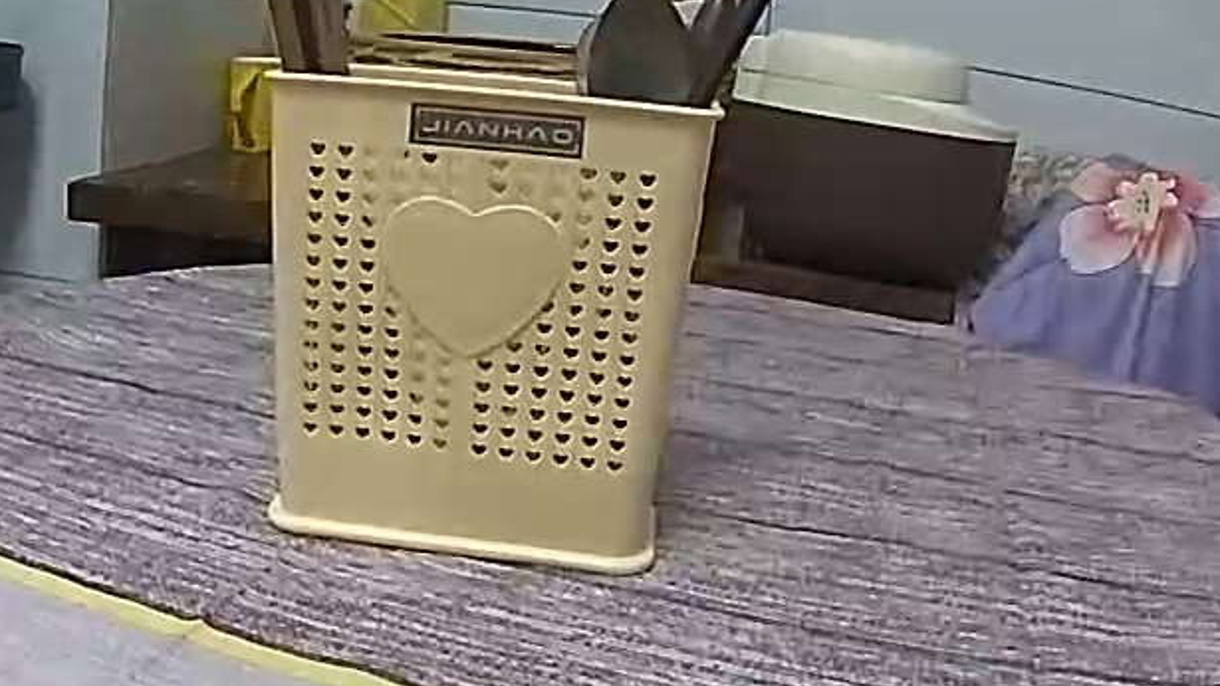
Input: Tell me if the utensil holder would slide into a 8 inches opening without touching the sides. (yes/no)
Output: yes
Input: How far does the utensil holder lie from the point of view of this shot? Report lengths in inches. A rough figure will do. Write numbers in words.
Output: fifteen inches
